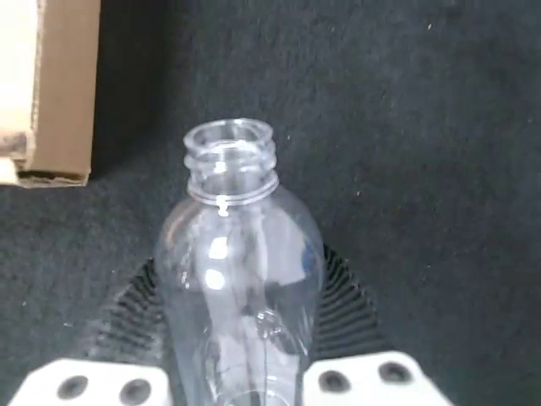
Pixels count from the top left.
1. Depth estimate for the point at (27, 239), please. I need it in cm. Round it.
16 cm
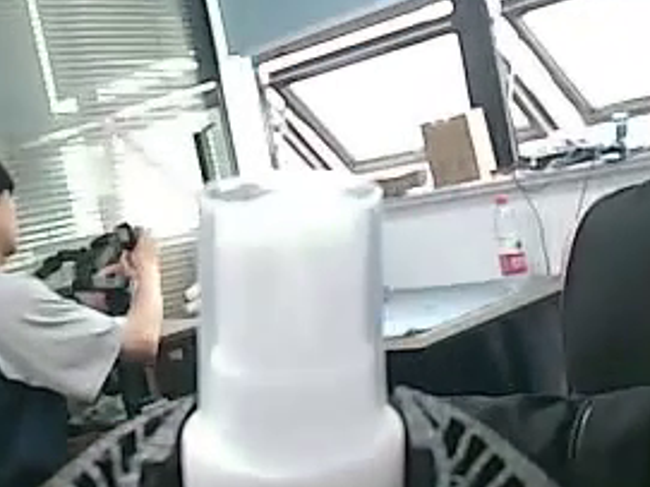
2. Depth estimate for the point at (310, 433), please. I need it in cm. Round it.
12 cm
